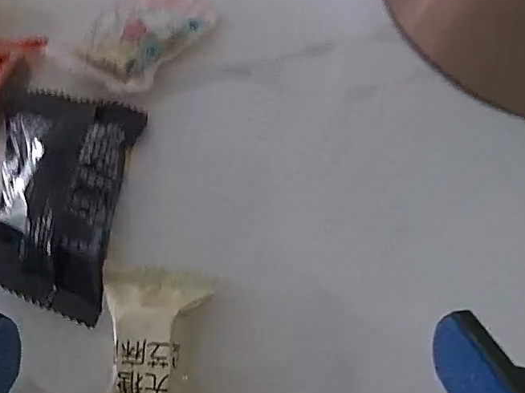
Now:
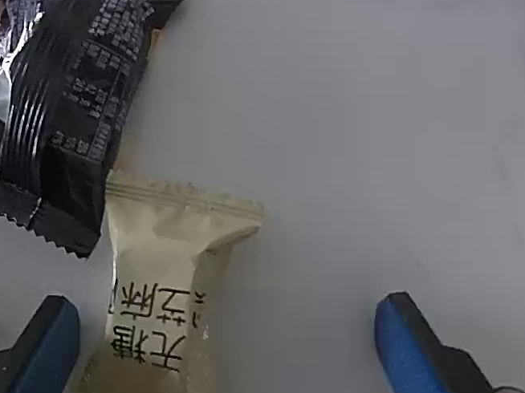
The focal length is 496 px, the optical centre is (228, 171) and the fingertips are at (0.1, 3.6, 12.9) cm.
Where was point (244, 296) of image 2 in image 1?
[211, 344]
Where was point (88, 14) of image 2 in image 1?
[77, 143]
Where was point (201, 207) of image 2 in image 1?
[171, 283]
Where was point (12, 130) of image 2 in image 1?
[30, 237]
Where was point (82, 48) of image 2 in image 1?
[75, 172]
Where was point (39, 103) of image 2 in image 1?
[48, 216]
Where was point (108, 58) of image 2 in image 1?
[95, 178]
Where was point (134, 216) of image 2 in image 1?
[125, 294]
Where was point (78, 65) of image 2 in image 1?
[74, 186]
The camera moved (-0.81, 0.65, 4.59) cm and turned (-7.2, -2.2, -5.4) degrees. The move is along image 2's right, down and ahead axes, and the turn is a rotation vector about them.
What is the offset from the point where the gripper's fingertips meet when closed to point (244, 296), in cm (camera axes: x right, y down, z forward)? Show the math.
In image 1: (211, 344)
Lens distortion: too large to triangulate
Estimated depth ≈ 12.1 cm
Right of the camera = (x - centre x) · depth / focal length = (244 - 228) · 12.1 / 496 = 0.4 cm
Down from the camera = (y - centre y) · depth / focal length = (296 - 171) · 12.1 / 496 = 3.0 cm
From the fingertips = (right, down, depth) - fingertips = (0.4, 3.0, 12.1) - (0.1, 3.6, 12.9) = (0.3, -0.6, -0.8) cm
If I closed now, would that point be between the fingertips? yes
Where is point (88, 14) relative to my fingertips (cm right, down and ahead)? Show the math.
In image 1: (77, 143)
Lens distortion: too large to triangulate
Estimated depth ≈ 12.2 cm
Right of the camera ≈ -3.7 cm
Down from the camera ≈ -4.1 cm
From the fingertips = (right, down, depth) - fingertips = (-3.7, -4.1, 12.2) - (0.1, 3.6, 12.9) = (-3.8, -7.7, -0.7) cm
If I closed now, would that point be between the fingertips? no
